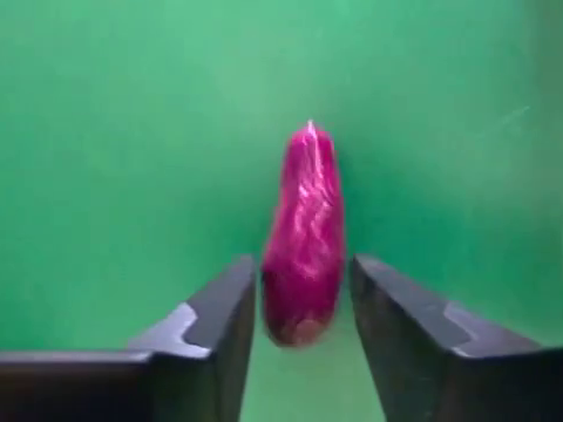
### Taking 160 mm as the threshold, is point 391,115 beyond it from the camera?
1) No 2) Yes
1

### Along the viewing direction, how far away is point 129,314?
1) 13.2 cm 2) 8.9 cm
1

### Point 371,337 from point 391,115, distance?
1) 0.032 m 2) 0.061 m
2

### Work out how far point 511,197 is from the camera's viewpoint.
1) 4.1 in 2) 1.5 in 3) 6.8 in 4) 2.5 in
1

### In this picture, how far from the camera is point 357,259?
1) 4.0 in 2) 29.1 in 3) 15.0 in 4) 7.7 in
1

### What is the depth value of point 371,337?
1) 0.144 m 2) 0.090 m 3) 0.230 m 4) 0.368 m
2

